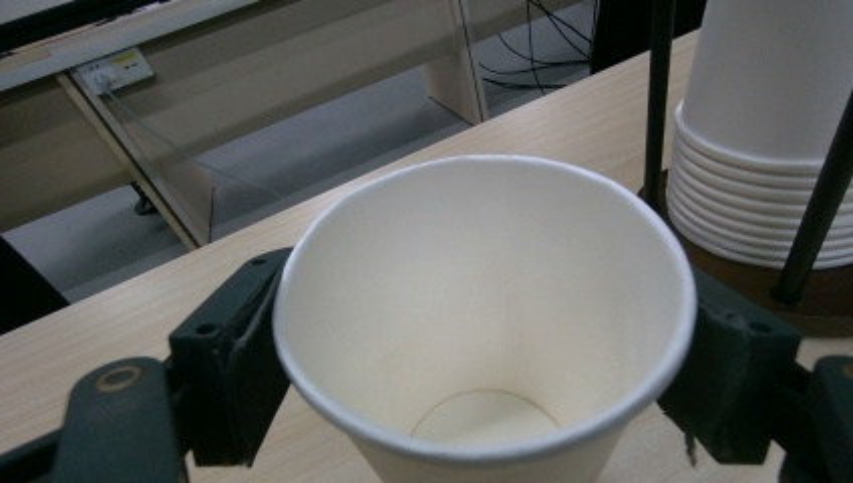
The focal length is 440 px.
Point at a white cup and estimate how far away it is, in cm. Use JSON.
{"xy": [483, 316], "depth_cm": 12.2}
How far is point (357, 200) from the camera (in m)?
0.09
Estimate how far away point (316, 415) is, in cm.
17.2
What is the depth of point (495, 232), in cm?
10.2
